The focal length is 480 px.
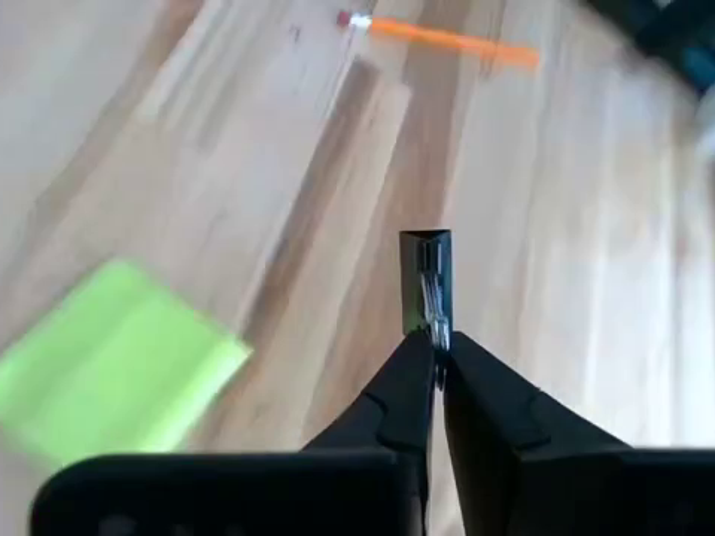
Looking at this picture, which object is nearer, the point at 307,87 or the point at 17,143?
the point at 17,143

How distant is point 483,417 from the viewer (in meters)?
0.068

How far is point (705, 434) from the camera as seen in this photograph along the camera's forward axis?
350mm

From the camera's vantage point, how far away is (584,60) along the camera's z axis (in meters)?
0.431

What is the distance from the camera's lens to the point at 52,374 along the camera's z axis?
0.199 metres

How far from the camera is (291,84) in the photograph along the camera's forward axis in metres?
0.288

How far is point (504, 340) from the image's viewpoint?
0.974 ft

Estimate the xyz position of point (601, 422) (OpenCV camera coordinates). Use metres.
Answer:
(0.163, 0.103, 0.310)

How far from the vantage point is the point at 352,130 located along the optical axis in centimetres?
29.6

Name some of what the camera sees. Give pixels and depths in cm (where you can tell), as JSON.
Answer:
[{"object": "silvery wire handle", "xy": [429, 316]}, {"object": "small black clip", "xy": [425, 276], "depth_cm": 10.3}]

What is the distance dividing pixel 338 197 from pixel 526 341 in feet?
0.492

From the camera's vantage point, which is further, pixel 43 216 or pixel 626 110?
pixel 626 110

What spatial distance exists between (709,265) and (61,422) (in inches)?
19.55

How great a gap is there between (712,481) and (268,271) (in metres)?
0.226

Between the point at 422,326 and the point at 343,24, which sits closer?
the point at 422,326

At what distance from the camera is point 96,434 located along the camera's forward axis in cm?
19.8

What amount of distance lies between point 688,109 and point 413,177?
38.4cm

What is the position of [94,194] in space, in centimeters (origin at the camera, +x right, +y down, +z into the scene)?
(-11.7, -3.3, 22.5)
